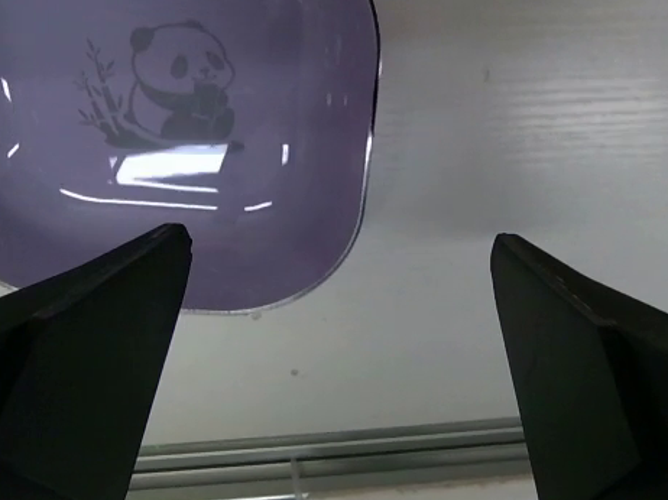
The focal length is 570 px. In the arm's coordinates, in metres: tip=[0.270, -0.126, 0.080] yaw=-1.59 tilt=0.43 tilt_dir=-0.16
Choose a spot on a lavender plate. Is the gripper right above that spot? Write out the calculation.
Lavender plate: at (139, 41)
Spot straight below the gripper: (333, 152)
Gap right in the picture: about -0.065 m
Gap up in the picture: about 0.038 m
Picture right, in the arm's axes = (cos(yaw), sin(yaw)) = (cos(-1.59), sin(-1.59)) = (-0.019, -1.000)
Picture up, in the arm's axes = (-sin(yaw), cos(yaw)) = (1.000, -0.019)
Move = gap right * picture right + gap up * picture up = -0.065 * (-0.019, -1.000) + 0.038 * (1.000, -0.019) = (0.039, 0.064) m
Goal = tip + move = (0.270, -0.126) + (0.039, 0.064) = (0.309, -0.062) m
Length of the move = sqrt(0.039^2 + 0.064^2) = 0.075 m
Lined up (within 0.02 m)? 0.075 >= 0.02, so no
